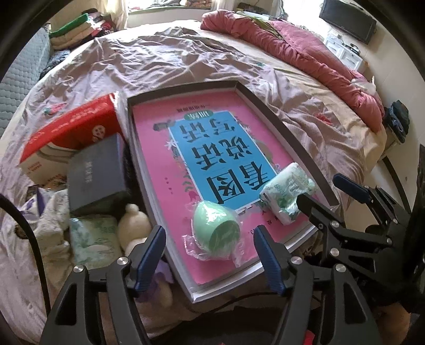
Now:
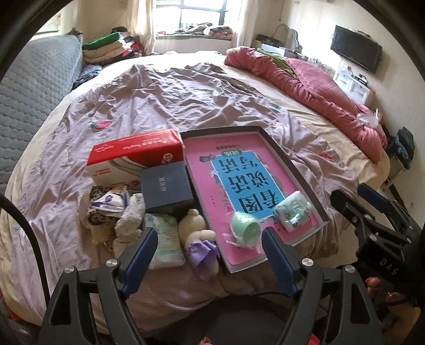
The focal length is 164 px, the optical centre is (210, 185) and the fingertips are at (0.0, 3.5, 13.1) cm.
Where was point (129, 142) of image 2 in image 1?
[59, 122]
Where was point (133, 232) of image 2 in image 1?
[53, 249]
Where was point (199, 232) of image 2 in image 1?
[139, 241]
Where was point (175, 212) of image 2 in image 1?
[114, 209]
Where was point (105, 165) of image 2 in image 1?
[35, 158]
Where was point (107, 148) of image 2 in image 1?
[39, 136]
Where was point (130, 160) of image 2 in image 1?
[56, 146]
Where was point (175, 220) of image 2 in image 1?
[113, 221]
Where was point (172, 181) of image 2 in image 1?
[100, 165]
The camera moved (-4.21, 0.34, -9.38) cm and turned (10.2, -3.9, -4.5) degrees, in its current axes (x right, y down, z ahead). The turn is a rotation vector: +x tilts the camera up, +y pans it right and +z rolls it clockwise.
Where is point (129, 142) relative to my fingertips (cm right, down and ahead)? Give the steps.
In image 1: (59, 122)
Lens distortion: too large to triangulate
Depth by eye ≈ 25.3 cm
Right of the camera ≈ -14.2 cm
Down from the camera ≈ -7.6 cm
From the fingertips = (right, down, depth) - fingertips = (-14.2, -7.6, 25.3) - (0.0, 3.5, 13.1) = (-14.2, -11.1, 12.2) cm
Would the fingertips close on that exact spot? no
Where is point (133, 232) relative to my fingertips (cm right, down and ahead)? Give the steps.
In image 1: (53, 249)
Lens distortion: too large to triangulate
Depth by eye ≈ 17.7 cm
Right of the camera ≈ -9.4 cm
Down from the camera ≈ 5.7 cm
From the fingertips = (right, down, depth) - fingertips = (-9.4, 5.7, 17.7) - (0.0, 3.5, 13.1) = (-9.4, 2.2, 4.6) cm
Would the fingertips close on that exact spot? no
